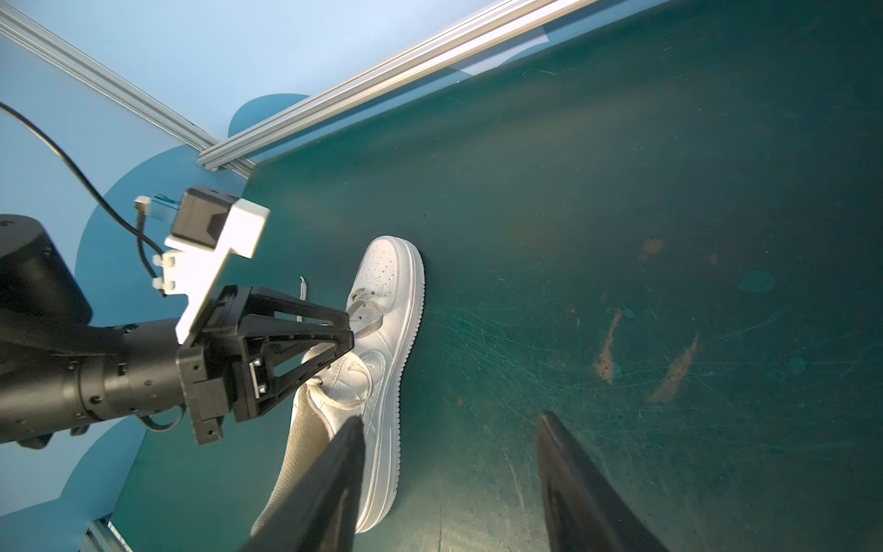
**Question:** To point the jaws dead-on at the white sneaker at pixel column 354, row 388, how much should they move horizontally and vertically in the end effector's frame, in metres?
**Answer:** left 0.078 and down 0.141

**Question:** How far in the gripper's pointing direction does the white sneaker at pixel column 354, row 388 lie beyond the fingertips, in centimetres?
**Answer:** 13.7

